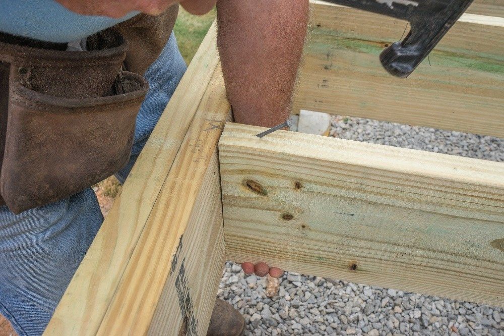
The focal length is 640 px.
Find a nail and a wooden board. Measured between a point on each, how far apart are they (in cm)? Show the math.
Nail: pixel (275, 128), depth ≈ 94.5 cm
Wooden board: pixel (140, 203), depth ≈ 89.9 cm
Offset across the image ≈ 21.9 cm
Depth offset = 94.5 − 89.9 = 4.6 cm
Distance = √(offset across the image² + depth offset²) = √(21.9² + 4.6²) = 22.4 cm
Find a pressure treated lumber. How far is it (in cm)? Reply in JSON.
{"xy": [174, 231], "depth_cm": 85.4}
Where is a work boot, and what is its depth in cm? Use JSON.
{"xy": [225, 320], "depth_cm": 153.4}
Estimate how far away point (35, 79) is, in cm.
83.9
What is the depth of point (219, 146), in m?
0.954
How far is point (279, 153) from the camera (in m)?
0.916
